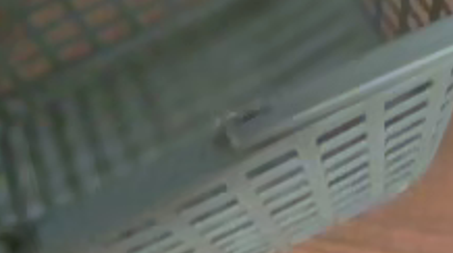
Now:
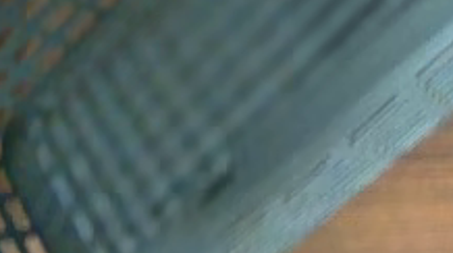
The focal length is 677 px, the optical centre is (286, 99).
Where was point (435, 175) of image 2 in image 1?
out of view
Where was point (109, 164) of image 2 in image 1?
[55, 177]
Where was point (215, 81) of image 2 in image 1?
[179, 130]
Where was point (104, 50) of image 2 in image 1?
[85, 78]
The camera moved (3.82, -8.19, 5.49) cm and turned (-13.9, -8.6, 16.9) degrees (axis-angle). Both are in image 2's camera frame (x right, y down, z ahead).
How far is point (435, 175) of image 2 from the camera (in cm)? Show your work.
In image 1: out of view, so can't triangulate
Depth by eye ≈ 44.6 cm
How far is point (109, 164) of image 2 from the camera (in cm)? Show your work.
In image 1: (55, 177)
Lens distortion: small
With the camera's turn undone = (55, 177) rotated by (13.9, 8.6, -16.9) degrees = (171, 61)
Parallax in y = 61 − 164 = -103 px
Pixels from centre = 61 − 99 = -38 px
Depth = (focal length × move down − pixels from centre × move ahead) / parallax = (677 × (-8.19) − (-38) × 5.49) / (-103) = (-5544.63 − (-208.62)) / (-103) = -5336.01 / (-103) = 51.8 cm
